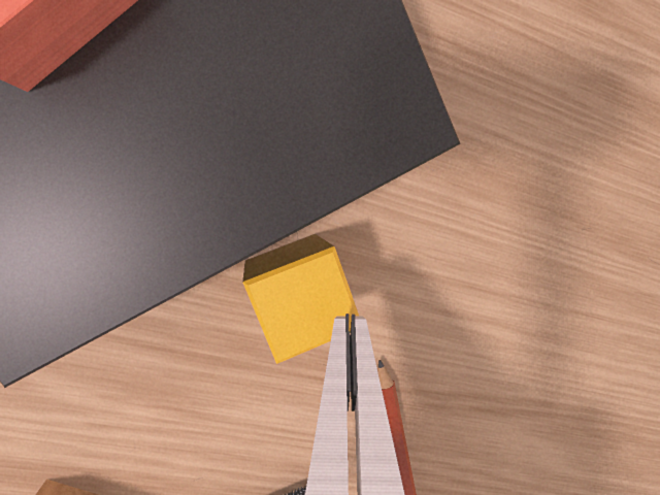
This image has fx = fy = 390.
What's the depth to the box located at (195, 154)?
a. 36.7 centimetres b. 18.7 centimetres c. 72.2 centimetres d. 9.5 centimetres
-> d
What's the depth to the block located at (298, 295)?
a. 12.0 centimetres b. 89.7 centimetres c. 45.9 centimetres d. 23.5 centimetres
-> a
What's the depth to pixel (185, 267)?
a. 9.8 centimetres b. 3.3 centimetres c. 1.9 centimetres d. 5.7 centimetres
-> a
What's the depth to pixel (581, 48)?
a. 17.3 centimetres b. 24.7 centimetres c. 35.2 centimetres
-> a
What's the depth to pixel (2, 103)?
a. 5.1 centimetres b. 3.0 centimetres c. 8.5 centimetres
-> c
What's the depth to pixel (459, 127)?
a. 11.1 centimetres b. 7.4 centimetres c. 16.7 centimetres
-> c
